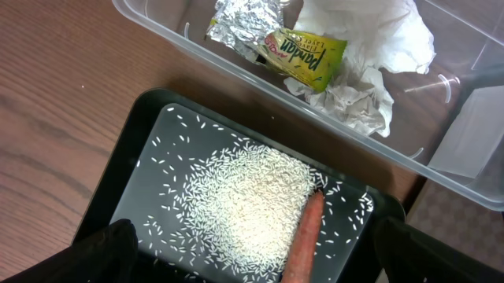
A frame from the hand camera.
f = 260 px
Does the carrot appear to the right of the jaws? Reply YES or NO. YES
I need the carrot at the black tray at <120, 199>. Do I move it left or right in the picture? Left
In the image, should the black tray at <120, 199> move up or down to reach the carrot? Down
